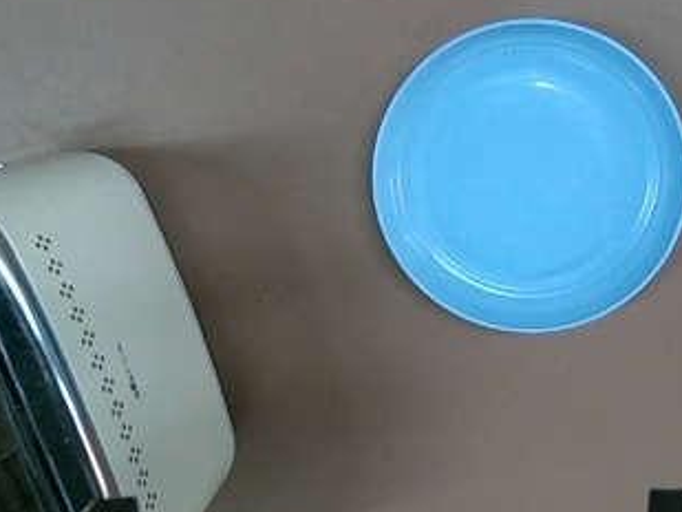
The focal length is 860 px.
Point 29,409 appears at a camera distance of 43.3 cm.
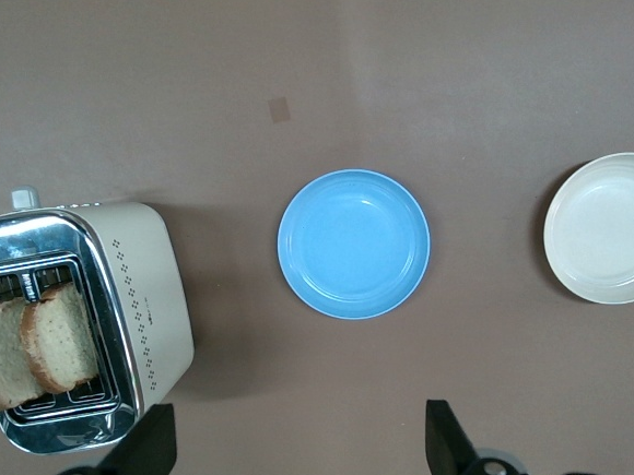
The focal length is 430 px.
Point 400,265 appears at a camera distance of 56.6 cm.
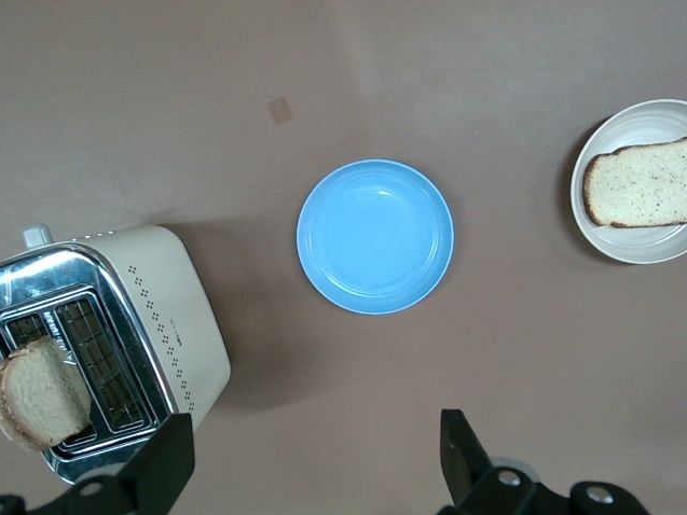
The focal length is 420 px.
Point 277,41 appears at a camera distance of 51.6 cm.
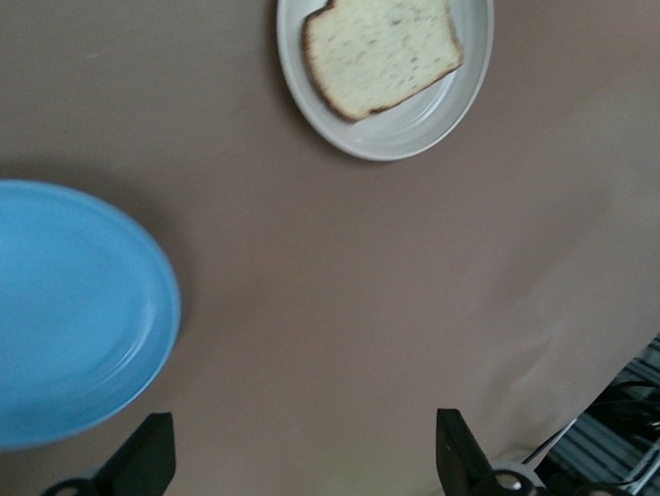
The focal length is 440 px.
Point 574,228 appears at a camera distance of 56.1 cm.
